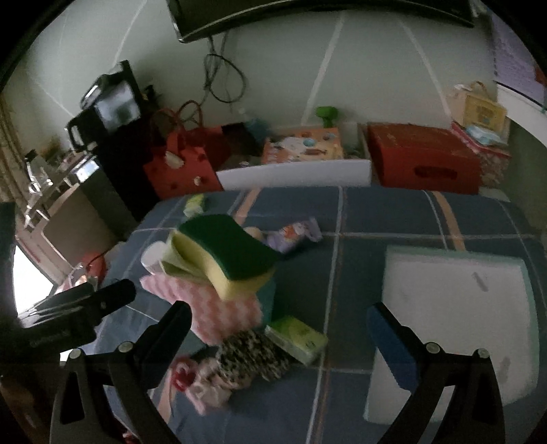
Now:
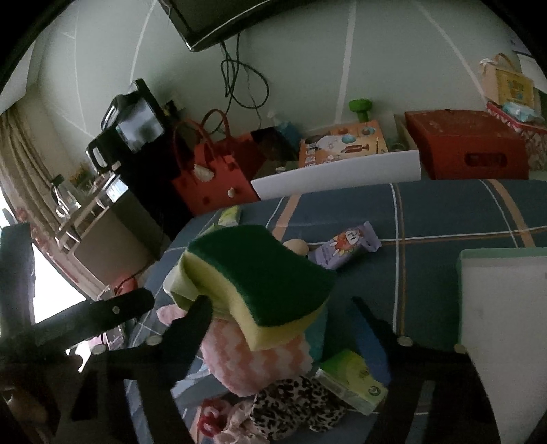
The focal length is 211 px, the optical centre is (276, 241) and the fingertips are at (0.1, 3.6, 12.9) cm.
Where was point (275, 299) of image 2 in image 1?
[238, 264]
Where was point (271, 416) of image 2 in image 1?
[233, 361]
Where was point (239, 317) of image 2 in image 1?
[213, 277]
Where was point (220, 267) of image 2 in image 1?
[199, 241]
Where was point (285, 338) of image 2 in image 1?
[244, 295]
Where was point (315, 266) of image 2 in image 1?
[267, 247]
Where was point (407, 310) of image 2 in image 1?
[340, 289]
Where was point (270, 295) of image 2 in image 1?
[234, 262]
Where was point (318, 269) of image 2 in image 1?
[270, 249]
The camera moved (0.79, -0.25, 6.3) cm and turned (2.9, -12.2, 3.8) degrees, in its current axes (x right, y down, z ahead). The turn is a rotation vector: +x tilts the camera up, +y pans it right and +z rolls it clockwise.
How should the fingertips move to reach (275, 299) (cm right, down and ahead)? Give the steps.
Same point in image 1: (238, 264)
Lens distortion: small
Without the rotation = (238, 264) rotated by (-2.9, 12.2, -3.8) degrees = (285, 275)
Disparity in y = 275 - 299 = -24 px
Pixels from centre = 275 - 241 = 34 px
Depth = (focal length × move down - pixels from centre × move ahead) / disparity = (211 × (-0.25) - 34 × 6.3) / (-24) = (-52.75 - 214.2) / (-24) = -266.95 / (-24) = 11.1 cm
Right of the camera = (x - centre x) × depth / focal length = (275 - 276) × 11.1 / 211 = -0.1 cm
Down from the camera = (y - centre y) × depth / focal length = (299 - 241) × 11.1 / 211 = 3.1 cm
From the fingertips = (right, down, depth) - fingertips = (-0.1, 3.1, 11.1) - (0.1, 3.6, 12.9) = (-0.2, -0.5, -1.8) cm
Between the fingers? yes
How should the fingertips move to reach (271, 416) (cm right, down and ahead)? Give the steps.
Same point in image 1: (233, 361)
Lens distortion: too large to triangulate
Depth by eye ≈ 12.0 cm
Right of the camera ≈ -0.4 cm
Down from the camera ≈ 13.5 cm
From the fingertips = (right, down, depth) - fingertips = (-0.4, 13.5, 12.0) - (0.1, 3.6, 12.9) = (-0.5, 9.9, -0.9) cm
Between the fingers? no
